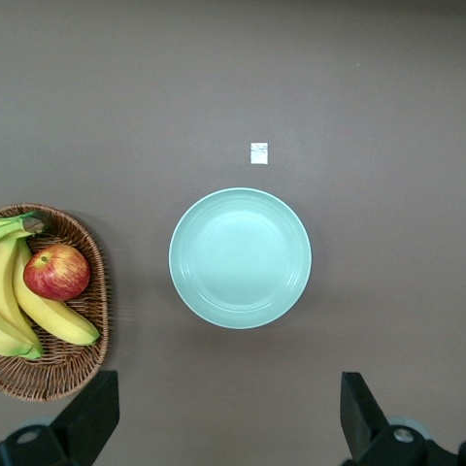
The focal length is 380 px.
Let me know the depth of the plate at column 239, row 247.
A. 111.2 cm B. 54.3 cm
B. 54.3 cm
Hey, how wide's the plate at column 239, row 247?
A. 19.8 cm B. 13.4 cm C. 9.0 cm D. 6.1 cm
A. 19.8 cm
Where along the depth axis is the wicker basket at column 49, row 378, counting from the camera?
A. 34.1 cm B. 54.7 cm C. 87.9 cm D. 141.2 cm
B. 54.7 cm
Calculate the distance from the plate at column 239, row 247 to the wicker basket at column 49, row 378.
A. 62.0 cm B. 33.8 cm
B. 33.8 cm
